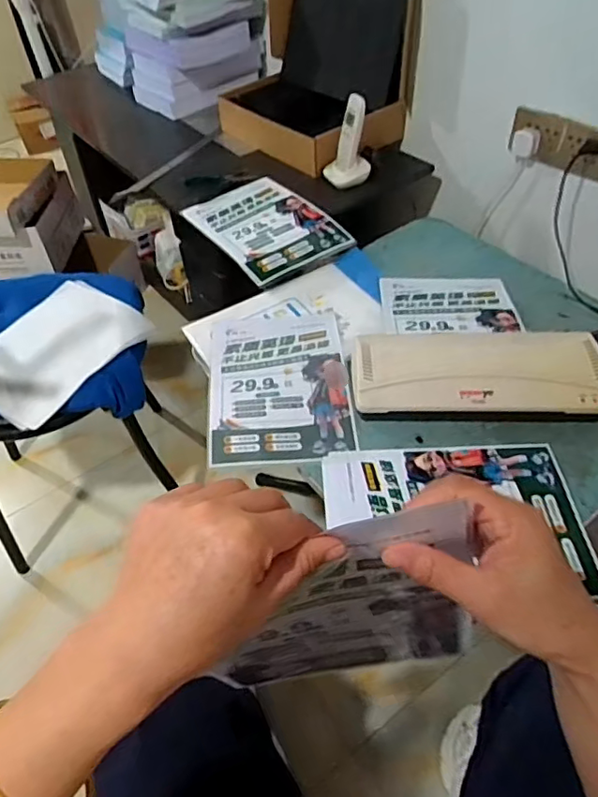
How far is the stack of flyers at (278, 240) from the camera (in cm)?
110.2
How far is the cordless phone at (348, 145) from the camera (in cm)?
112.1
